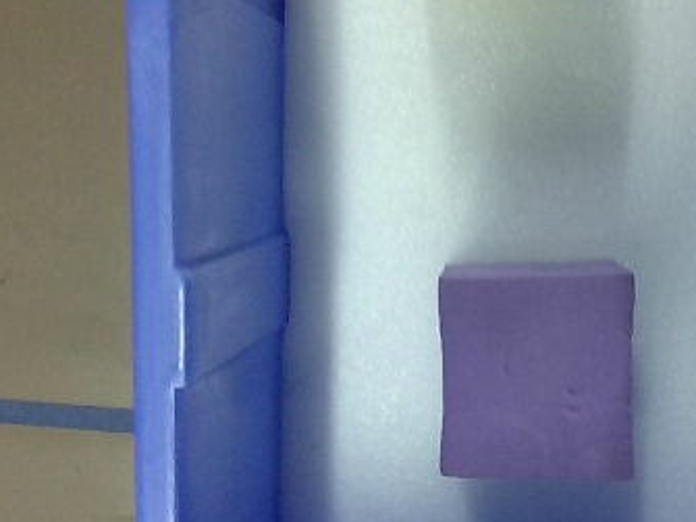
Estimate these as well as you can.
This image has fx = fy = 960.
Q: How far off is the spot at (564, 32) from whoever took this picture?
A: around 0.323 m
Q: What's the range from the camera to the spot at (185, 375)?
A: around 0.246 m
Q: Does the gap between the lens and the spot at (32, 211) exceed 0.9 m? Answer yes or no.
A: no
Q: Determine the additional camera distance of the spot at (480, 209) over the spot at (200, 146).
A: around 0.069 m
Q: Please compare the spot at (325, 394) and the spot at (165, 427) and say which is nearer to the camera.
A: the spot at (165, 427)
